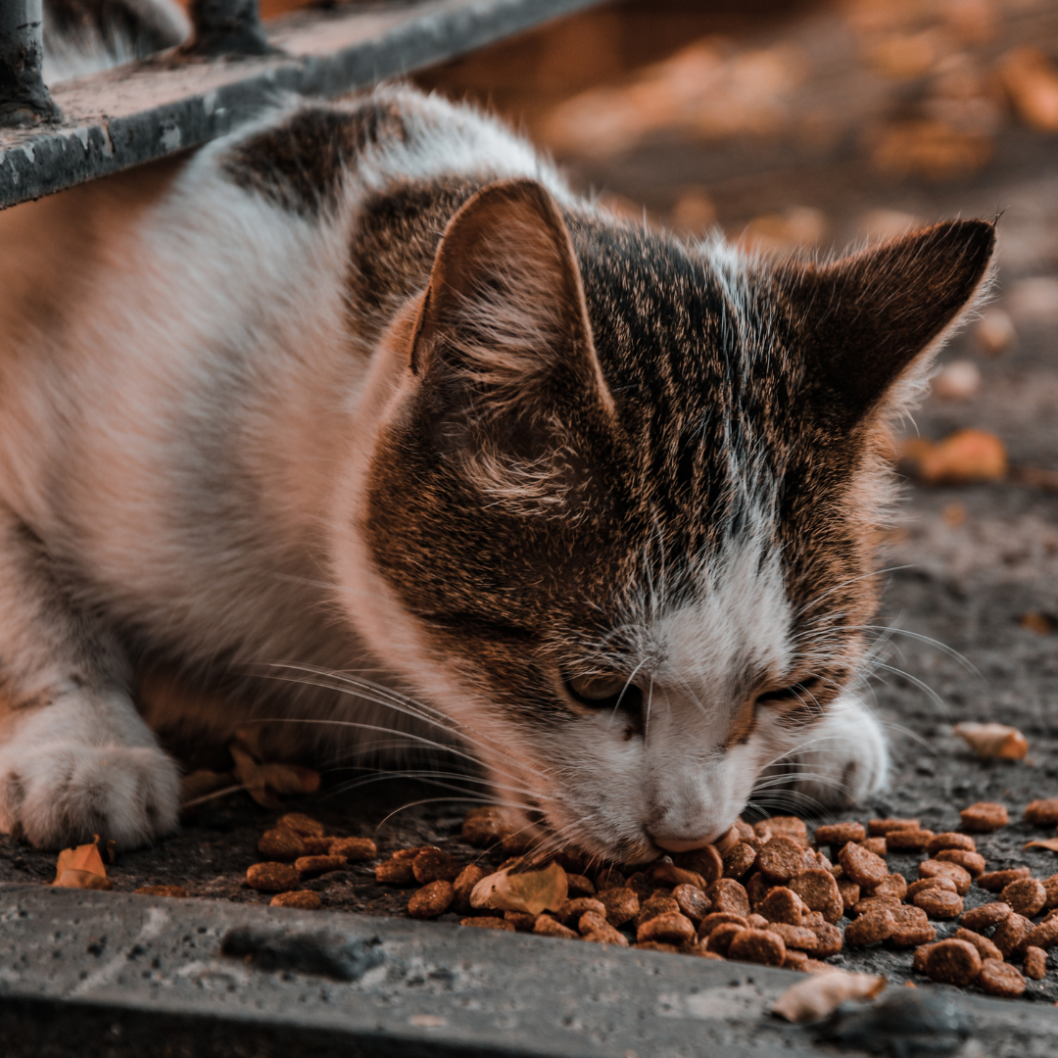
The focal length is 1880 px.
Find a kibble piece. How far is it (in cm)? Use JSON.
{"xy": [666, 930], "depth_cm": 36.5}
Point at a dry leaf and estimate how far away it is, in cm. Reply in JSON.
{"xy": [825, 994], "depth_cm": 32.9}
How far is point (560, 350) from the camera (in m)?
0.36
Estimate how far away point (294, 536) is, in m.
0.43
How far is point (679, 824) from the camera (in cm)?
36.7
